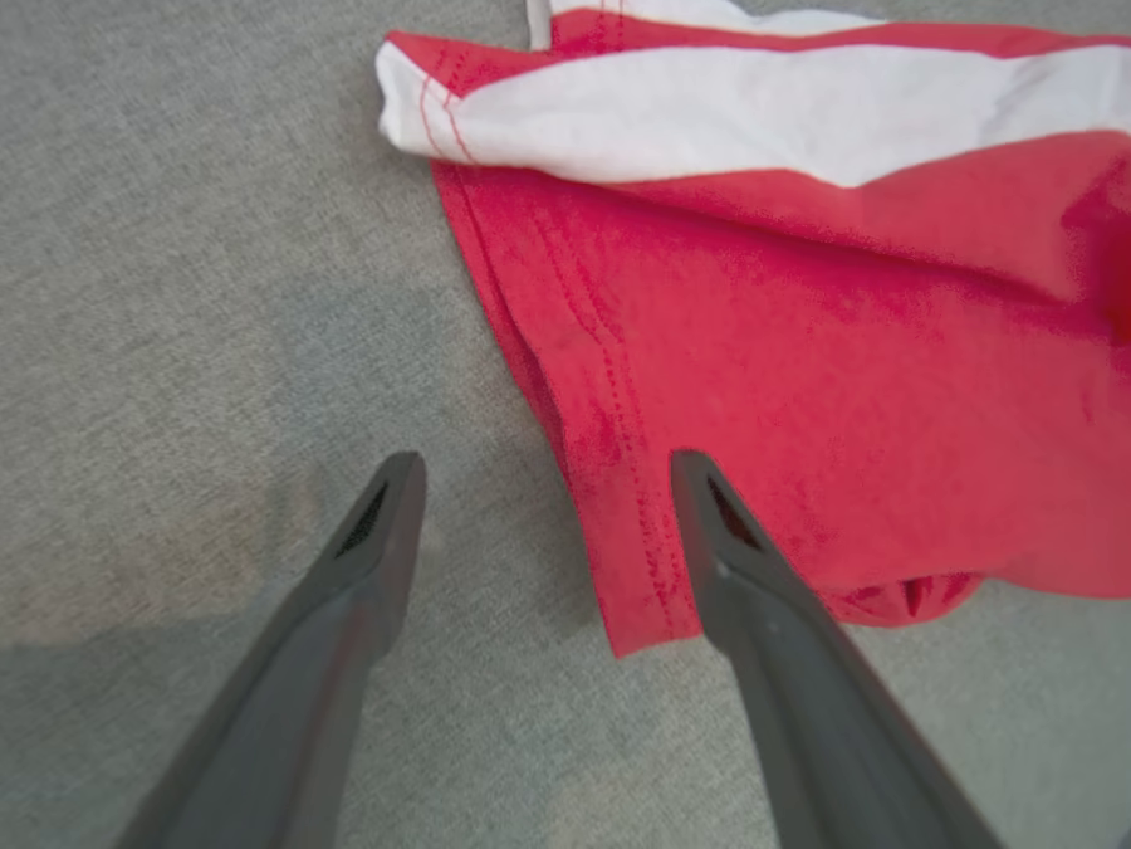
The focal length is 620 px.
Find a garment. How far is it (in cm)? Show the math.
Location: (929, 297)
Endpoints: (864, 18), (927, 618)
Span in the image = sqrt((927 - 864)**2 + (618 - 18)**2) = 603 px
Physical span ~ 18.1 cm
Distance from the camera = focal length * physical span / span in the image = 620 * 18.1 / 603 = 18.6 cm
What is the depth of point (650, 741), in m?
0.157
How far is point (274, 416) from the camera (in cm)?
13.9
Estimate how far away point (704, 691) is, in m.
0.162
